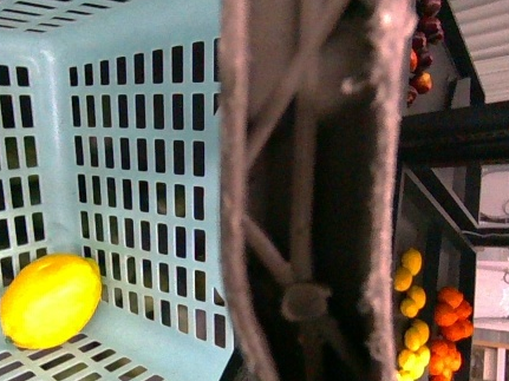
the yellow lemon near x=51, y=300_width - 7.2 centimetres.
